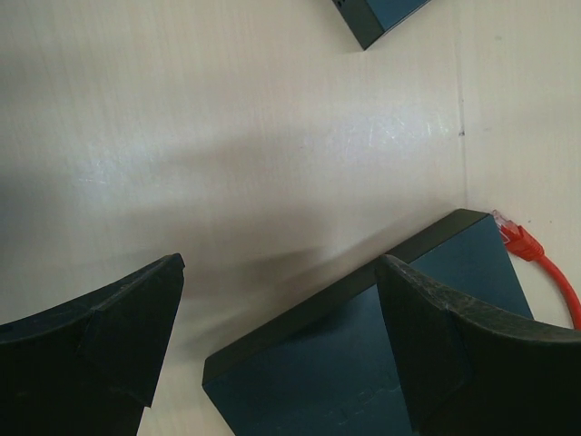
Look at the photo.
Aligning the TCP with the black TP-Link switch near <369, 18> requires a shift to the right.
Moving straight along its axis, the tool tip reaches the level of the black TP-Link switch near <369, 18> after 3.2 in.
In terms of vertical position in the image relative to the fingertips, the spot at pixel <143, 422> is further down.
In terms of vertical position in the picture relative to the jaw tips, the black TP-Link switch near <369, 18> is further up.
